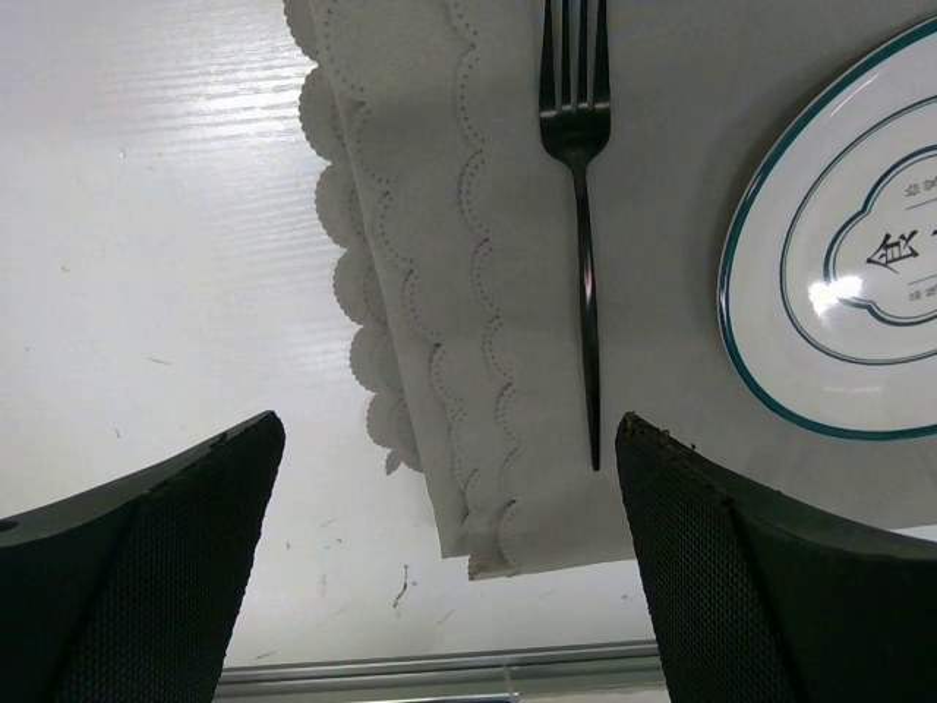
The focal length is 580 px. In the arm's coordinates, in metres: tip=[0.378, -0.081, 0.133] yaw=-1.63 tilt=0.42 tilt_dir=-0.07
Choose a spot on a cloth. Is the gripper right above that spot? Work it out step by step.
Cloth: pixel (444, 198)
Where the gripper would land: (455, 283)
Gap right in the image ≈ -0.004 m
Gap up in the image ≈ 0.037 m
Image right, in the arm's axes = (cos(yaw), sin(yaw)) = (cos(-1.63), sin(-1.63)) = (-0.059, -0.998)
Image up, in the arm's axes = (-sin(yaw), cos(yaw)) = (0.998, -0.059)
Move = gap right × image right + gap up × image up = -0.004 × (-0.059, -0.998) + 0.037 × (0.998, -0.059) = (0.037, 0.002) m
Goal = tip + move = (0.378, -0.081) + (0.037, 0.002) = (0.415, -0.079) m
Length of the move = √(0.037² + 0.002²) = 0.037 m
Lined up (within 0.02 m)? 0.037 ≥ 0.02, so no
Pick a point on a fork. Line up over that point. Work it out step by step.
Fork: pixel (574, 123)
Where the gripper would land: (455, 283)
Gap right in the image ≈ 0.046 m
Gap up in the image ≈ 0.065 m
Image right, in the arm's axes = (cos(yaw), sin(yaw)) = (cos(-1.63), sin(-1.63)) = (-0.059, -0.998)
Image up, in the arm's axes = (-sin(yaw), cos(yaw)) = (0.998, -0.059)
Move = gap right × image right + gap up × image up = 0.046 × (-0.059, -0.998) + 0.065 × (0.998, -0.059) = (0.062, -0.050) m
Goal = tip + move = (0.378, -0.081) + (0.062, -0.050) = (0.440, -0.131) m
Length of the move = √(0.062² + (-0.050)²) = 0.080 m
Lined up before moving (within 0.02 m)? 0.080 ≥ 0.02, so no
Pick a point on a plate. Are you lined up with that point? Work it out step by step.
Plate: pixel (827, 277)
Where the gripper would land: (455, 283)
Gap right in the image ≈ 0.161 m
Gap up in the image ≈ 0.004 m
Image right, in the arm's axes = (cos(yaw), sin(yaw)) = (cos(-1.63), sin(-1.63)) = (-0.059, -0.998)
Image up, in the arm's axes = (-sin(yaw), cos(yaw)) = (0.998, -0.059)
Move = gap right × image right + gap up × image up = 0.161 × (-0.059, -0.998) + 0.004 × (0.998, -0.059) = (-0.006, -0.161) m
Goal = tip + move = (0.378, -0.081) + (-0.006, -0.161) = (0.372, -0.242) m
Length of the move = √((-0.006)² + (-0.161)²) = 0.161 m
Lined up (within 0.02 m)? 0.161 ≥ 0.02, so no
